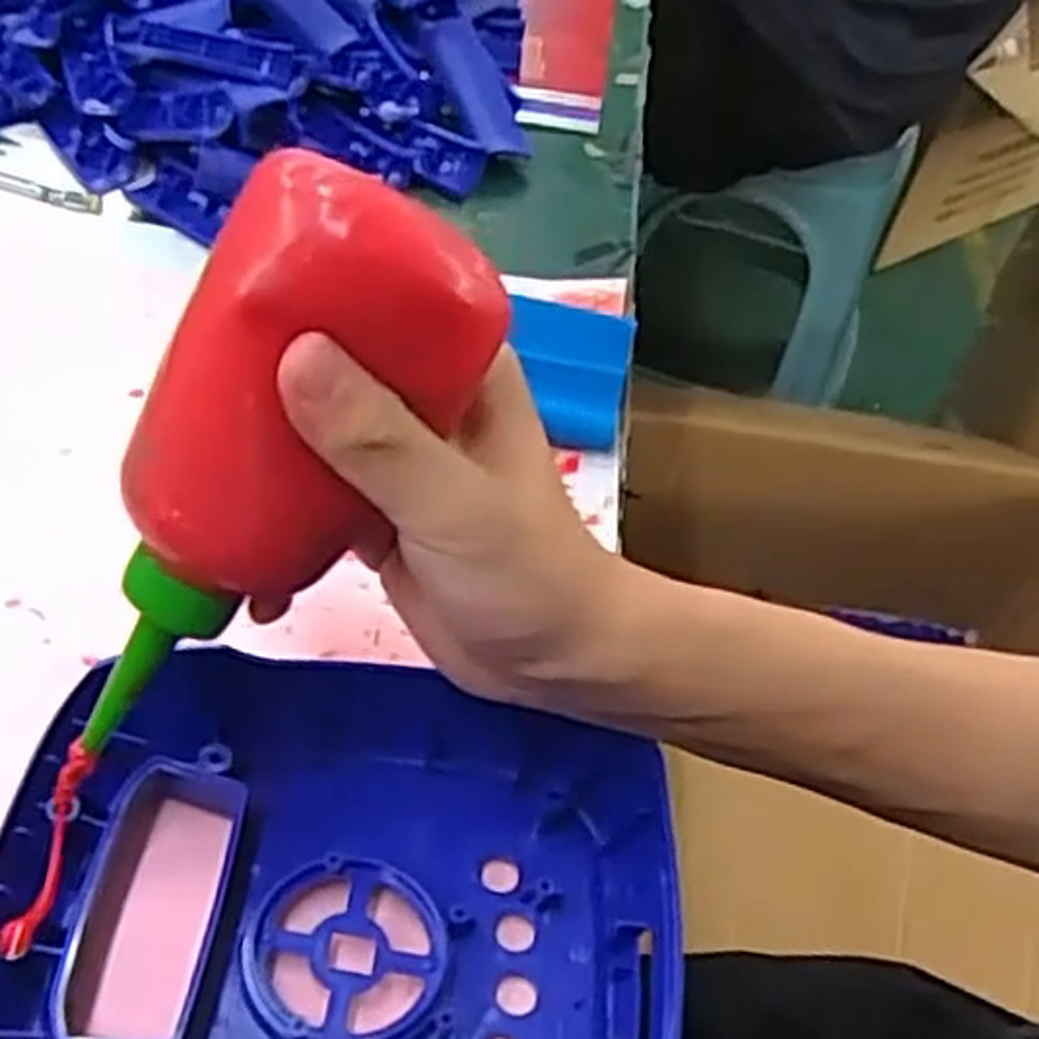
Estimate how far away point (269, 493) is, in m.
0.26
